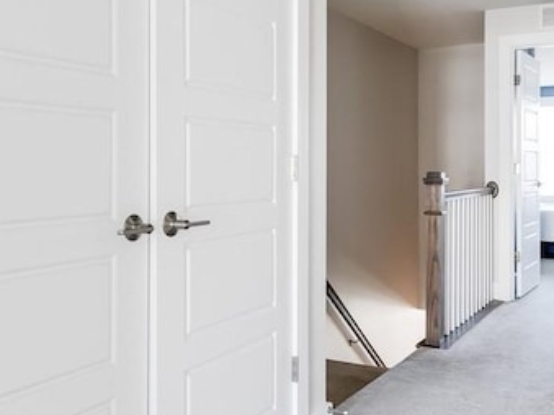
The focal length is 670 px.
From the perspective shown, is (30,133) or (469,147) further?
(469,147)

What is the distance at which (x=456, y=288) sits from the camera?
14.1 feet

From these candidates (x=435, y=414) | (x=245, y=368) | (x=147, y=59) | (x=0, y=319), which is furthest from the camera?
(x=435, y=414)

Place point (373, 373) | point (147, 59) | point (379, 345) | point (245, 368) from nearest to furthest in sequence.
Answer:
point (147, 59), point (245, 368), point (373, 373), point (379, 345)

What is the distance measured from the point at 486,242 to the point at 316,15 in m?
2.99

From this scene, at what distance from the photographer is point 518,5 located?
4996 millimetres

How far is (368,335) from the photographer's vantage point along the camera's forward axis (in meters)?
5.89

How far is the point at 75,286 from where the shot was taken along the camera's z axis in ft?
5.23

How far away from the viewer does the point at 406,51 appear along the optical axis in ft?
21.8

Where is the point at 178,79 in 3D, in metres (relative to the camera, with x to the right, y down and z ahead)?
(-0.27, -0.36, 1.86)

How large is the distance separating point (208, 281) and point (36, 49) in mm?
856

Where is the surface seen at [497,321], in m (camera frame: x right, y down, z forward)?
(1.53, 0.78, 4.60)

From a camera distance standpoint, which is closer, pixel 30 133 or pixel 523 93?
pixel 30 133

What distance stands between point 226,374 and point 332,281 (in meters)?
3.26

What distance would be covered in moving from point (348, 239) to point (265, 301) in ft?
10.9

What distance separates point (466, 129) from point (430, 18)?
1.63 meters

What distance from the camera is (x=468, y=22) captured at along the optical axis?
18.3 ft

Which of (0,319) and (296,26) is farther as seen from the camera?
(296,26)

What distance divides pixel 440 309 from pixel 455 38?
10.8 feet

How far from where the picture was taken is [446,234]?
412 cm

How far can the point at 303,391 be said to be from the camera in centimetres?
250

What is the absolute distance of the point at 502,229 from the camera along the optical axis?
17.1ft

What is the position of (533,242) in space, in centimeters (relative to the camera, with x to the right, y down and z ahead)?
(221, 30, 569)
